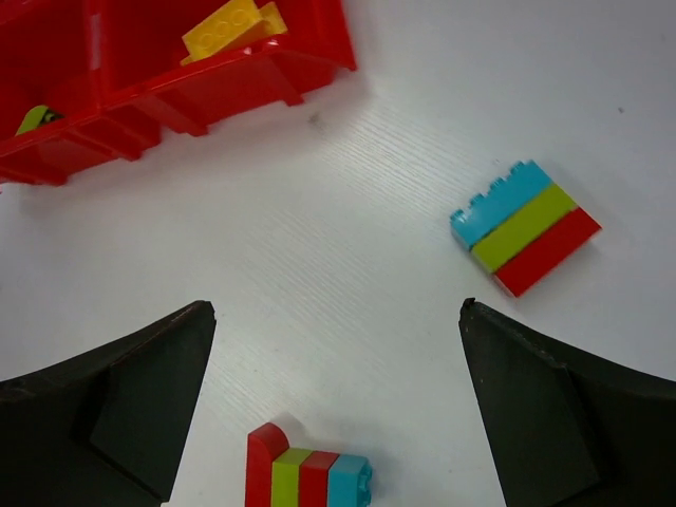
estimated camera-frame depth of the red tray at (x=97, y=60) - 30cm.
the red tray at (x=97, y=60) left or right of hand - Left.
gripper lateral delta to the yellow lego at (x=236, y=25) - 8cm left.
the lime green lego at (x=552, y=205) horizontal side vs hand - Right.
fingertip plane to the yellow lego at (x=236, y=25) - 26cm.
